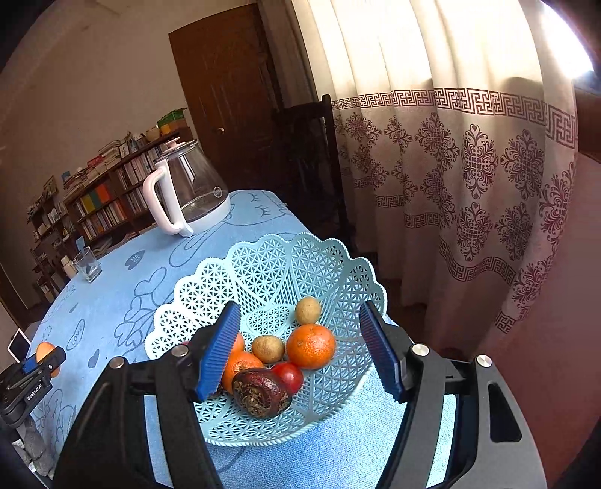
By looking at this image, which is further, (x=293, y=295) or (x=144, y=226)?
(x=144, y=226)

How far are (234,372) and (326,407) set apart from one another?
2.94 inches

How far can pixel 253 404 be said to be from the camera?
12.2 centimetres

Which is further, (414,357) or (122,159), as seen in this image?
(122,159)

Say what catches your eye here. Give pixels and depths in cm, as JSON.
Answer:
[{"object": "basket", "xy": [263, 271], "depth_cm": 26.1}]

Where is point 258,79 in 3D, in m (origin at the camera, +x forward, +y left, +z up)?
(1.559, 0.335, 1.399)

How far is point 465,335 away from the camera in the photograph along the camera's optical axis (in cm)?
55.1

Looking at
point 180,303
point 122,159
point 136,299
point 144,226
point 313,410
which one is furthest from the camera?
point 144,226

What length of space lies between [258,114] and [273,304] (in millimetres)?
1912

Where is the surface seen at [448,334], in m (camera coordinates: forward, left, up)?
(0.585, -0.479, -0.282)

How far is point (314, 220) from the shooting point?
4.500 feet

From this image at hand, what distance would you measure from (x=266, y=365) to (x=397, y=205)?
80.8 cm

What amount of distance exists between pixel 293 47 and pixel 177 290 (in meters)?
1.645

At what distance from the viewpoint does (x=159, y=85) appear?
1355 millimetres

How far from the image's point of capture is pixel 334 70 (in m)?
0.793

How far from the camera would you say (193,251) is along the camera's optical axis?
1.254ft

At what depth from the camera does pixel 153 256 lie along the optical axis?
0.419 m

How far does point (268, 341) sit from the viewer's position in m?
0.178
